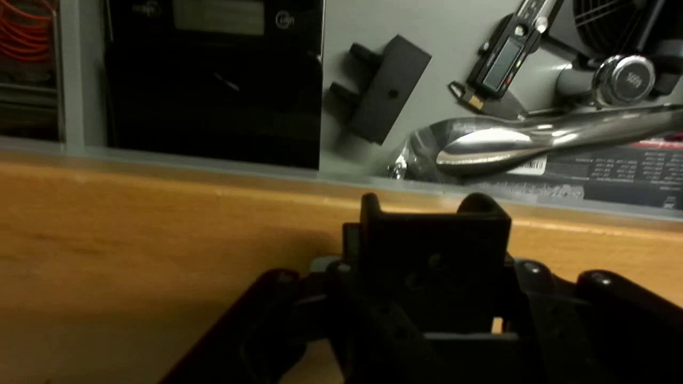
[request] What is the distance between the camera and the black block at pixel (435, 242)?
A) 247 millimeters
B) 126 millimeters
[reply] B)
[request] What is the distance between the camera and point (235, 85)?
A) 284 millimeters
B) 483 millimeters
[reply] A)
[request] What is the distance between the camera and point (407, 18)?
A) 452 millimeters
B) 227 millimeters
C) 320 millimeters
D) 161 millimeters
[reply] C)
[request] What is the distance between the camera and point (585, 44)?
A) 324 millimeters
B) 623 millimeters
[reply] A)
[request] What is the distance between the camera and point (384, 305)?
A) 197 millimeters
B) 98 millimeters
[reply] B)
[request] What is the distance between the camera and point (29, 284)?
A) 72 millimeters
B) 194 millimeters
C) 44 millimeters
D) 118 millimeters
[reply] B)
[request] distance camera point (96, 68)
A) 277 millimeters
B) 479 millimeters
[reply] A)
